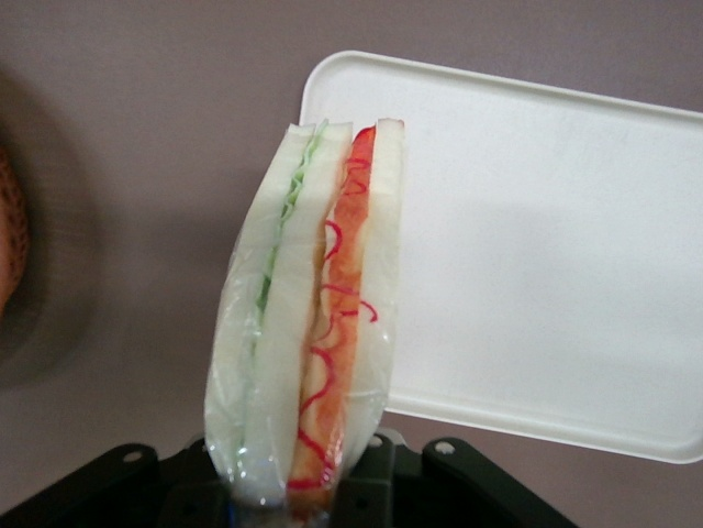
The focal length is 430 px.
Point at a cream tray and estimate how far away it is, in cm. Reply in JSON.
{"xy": [548, 253], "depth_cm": 32.6}
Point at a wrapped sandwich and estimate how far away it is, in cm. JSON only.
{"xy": [313, 319], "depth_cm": 11.7}
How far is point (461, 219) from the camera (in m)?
0.323
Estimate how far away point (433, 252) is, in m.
0.330
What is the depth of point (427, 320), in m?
0.343
